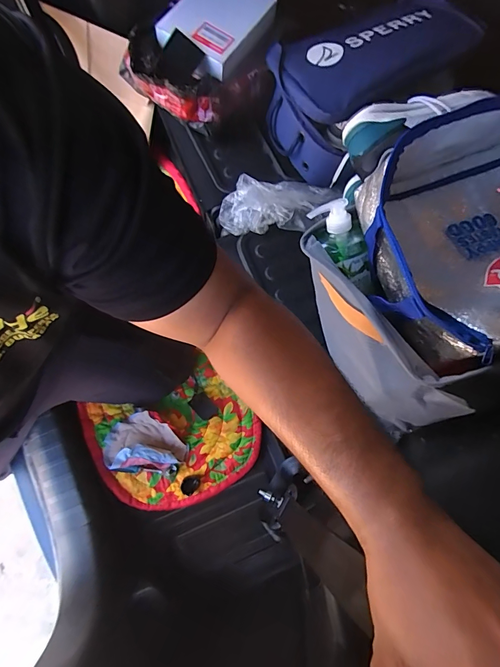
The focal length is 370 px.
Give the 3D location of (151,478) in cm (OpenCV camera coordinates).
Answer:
(-20.5, 30.1, 75.9)

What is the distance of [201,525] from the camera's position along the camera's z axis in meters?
0.74

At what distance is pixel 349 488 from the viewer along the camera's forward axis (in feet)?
0.80

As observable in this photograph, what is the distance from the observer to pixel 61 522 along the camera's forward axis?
68.5cm

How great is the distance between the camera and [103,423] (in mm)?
786

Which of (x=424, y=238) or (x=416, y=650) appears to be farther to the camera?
(x=424, y=238)

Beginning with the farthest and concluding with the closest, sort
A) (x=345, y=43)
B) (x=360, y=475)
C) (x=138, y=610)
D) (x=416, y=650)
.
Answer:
1. (x=345, y=43)
2. (x=138, y=610)
3. (x=360, y=475)
4. (x=416, y=650)

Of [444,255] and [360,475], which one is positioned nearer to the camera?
[360,475]

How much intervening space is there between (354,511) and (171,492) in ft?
1.97

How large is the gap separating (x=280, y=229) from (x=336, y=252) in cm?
19.3

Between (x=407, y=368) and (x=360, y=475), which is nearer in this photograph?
(x=360, y=475)

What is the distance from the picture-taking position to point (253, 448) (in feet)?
2.54

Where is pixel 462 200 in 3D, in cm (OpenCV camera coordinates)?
(32.1, -20.1, 55.3)

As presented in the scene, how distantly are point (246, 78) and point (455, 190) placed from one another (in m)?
0.49

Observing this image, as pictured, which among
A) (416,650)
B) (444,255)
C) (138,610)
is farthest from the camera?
(138,610)

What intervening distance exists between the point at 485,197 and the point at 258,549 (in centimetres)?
73.2

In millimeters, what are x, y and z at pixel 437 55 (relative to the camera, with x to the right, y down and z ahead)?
(340, -503, 663)

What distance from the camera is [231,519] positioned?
739 mm

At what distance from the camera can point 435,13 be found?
674 millimetres

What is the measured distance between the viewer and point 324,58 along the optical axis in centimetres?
65.1

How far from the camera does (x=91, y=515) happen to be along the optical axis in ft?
2.21

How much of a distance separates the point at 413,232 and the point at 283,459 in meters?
0.49

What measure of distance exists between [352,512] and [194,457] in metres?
0.58
